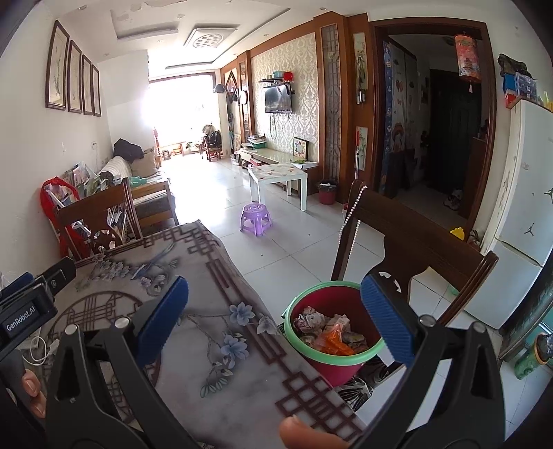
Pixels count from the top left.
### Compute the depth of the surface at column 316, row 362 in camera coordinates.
Roughly 343 mm

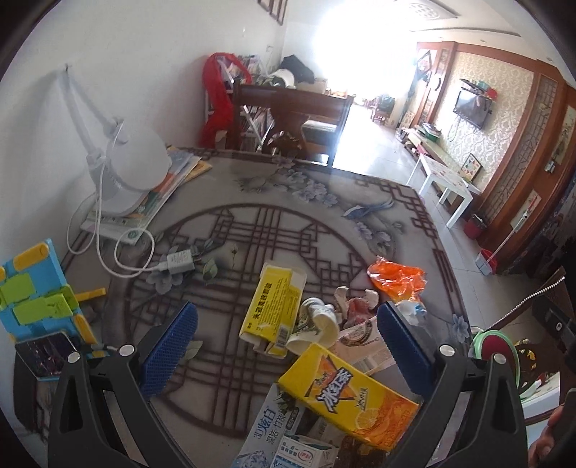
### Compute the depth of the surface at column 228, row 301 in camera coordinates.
Roughly 318 mm

